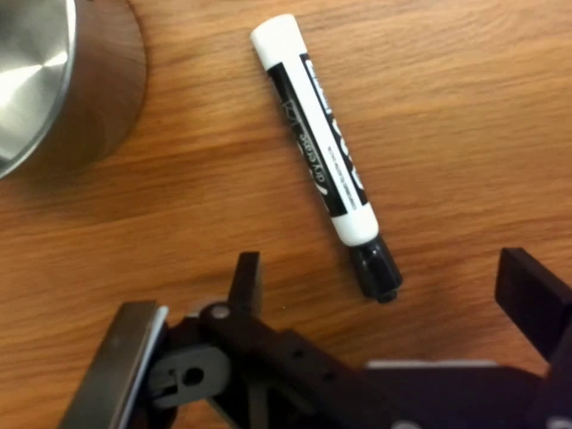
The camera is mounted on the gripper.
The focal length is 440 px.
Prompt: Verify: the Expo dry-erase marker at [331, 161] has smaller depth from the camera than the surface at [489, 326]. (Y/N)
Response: Y

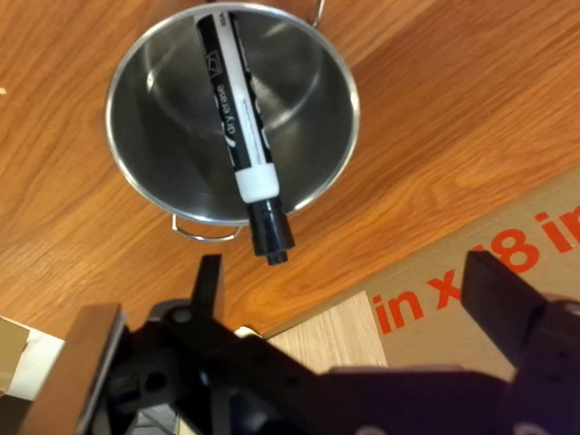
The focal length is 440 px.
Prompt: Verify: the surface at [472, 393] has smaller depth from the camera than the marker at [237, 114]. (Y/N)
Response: Y

